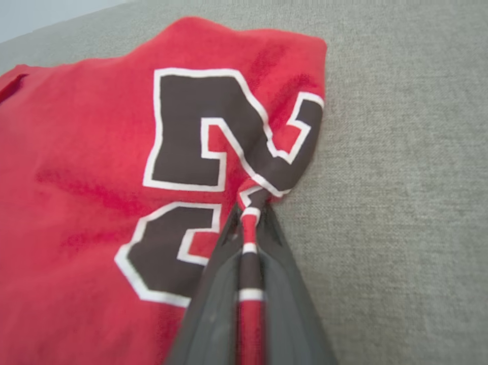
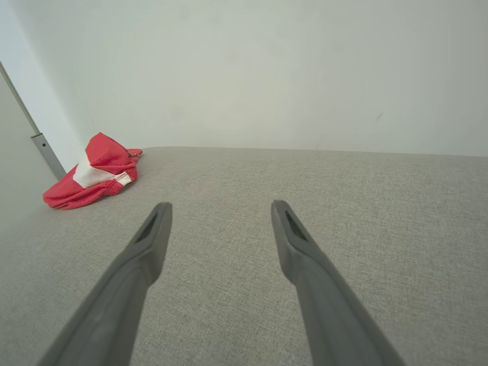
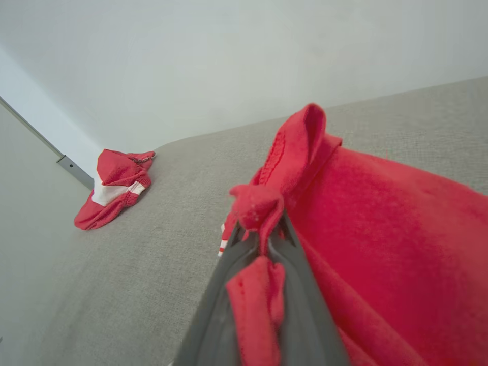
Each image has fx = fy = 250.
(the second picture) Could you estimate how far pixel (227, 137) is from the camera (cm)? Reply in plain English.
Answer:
It's 70.2 centimeters away.
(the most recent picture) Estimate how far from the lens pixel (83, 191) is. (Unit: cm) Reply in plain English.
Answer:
118.6 centimeters, roughly.
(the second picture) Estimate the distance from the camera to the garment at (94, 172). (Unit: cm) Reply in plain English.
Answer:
The camera is 36.6 centimeters from the garment at (94, 172).
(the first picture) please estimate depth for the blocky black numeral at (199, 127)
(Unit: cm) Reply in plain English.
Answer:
The camera is 9.7 centimeters from the blocky black numeral at (199, 127).
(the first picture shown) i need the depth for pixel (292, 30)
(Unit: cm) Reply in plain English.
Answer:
Pixel (292, 30) sits about 15.7 centimeters away.
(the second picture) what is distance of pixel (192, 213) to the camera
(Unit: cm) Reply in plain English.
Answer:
Roughly 28.7 centimeters from the viewpoint.
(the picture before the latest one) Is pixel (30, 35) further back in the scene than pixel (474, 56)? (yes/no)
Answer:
Yes.
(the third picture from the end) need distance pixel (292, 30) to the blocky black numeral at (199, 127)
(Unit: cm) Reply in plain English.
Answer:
Approximately 10.6 centimeters.
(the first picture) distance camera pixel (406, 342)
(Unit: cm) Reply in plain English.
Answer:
Looks like 6.5 centimeters.
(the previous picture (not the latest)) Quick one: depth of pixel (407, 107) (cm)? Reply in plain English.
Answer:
Its depth is about 48.2 centimeters.
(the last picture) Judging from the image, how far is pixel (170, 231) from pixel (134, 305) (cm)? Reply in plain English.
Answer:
Close to 9.0 centimeters.
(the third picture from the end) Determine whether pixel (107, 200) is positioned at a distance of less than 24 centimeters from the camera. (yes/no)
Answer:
Yes.
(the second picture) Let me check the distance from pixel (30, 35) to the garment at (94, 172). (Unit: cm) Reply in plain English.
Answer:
Straight line: 94.6 centimeters.
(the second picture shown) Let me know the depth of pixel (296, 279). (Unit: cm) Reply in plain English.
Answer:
Its depth is about 8.0 centimeters.
